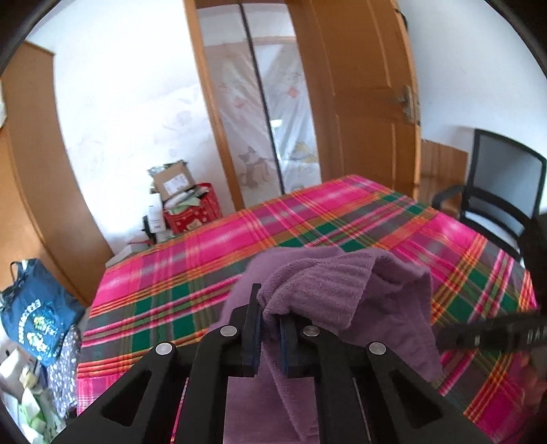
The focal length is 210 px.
Looking through the camera, point (187, 141) is about 109.9 cm away.
Relative to the camera, point (130, 281) sits at a depth of 36.5 cm.
The z-distance from the camera to point (254, 337) is 7.4 cm.
Point (312, 194) and point (187, 141) sit about 95.2 cm from each other.
